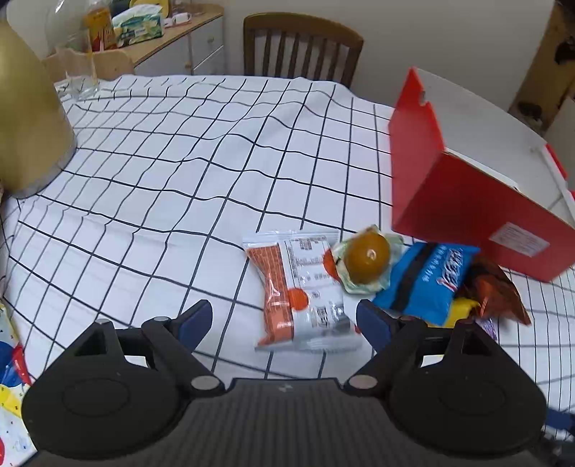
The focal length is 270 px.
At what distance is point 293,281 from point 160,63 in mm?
639

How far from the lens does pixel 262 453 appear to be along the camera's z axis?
0.126ft

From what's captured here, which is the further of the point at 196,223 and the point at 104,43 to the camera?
the point at 104,43

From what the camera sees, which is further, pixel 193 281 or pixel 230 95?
pixel 230 95

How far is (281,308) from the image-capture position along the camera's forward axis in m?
0.176

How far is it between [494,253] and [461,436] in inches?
10.88

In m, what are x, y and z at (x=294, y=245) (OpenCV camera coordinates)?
(0.008, 0.005, 0.202)

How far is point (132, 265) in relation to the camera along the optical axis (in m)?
0.210

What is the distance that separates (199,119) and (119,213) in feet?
0.561

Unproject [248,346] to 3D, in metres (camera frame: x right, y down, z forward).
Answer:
(-0.026, 0.079, 0.185)

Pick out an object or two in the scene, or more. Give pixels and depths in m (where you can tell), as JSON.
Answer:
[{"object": "gold kettle", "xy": [28, 119]}, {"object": "red cardboard box", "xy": [467, 200], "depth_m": 0.188}, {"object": "blue packet", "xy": [427, 280], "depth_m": 0.185}, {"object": "orange-and-white packet", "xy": [302, 291], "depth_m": 0.183}, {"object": "wrapped brown ball", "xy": [366, 257], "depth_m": 0.206}, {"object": "wooden chair", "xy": [305, 24], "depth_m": 0.723}]

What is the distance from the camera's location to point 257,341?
0.188 meters

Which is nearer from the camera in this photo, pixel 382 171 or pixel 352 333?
pixel 352 333

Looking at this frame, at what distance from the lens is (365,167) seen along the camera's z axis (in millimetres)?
303

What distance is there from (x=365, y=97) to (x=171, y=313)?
3.644 feet

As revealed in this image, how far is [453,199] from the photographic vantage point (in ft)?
0.636

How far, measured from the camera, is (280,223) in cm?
24.7

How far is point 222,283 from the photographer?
0.208 metres
